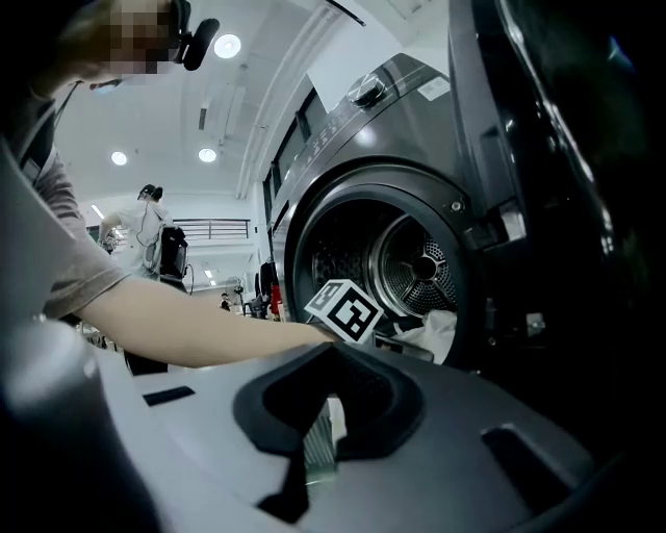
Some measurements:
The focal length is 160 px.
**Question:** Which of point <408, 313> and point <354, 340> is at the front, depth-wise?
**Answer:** point <354, 340>

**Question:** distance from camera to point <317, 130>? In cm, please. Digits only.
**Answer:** 28

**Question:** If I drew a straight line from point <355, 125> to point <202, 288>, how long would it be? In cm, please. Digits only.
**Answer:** 676

